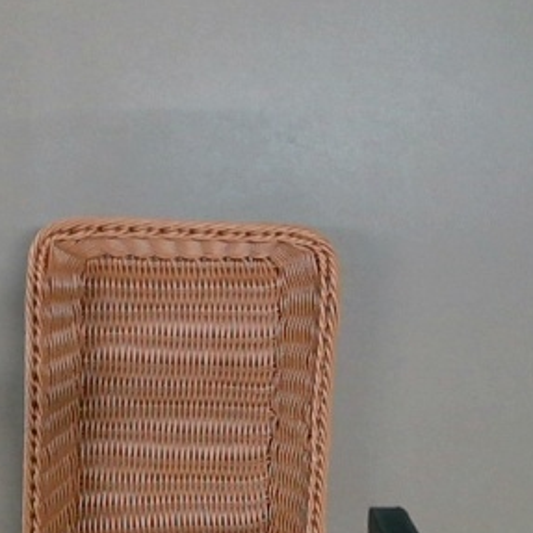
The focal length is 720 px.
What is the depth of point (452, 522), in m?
0.647
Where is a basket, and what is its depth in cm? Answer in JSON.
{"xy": [182, 337], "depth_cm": 62.3}
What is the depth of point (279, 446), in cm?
62.8
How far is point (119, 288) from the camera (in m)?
0.619
